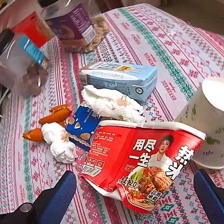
Judging by the image, how wide do you think the crushed red noodle cup seen at 138,157 is? Give it in millimeters. Answer: 83
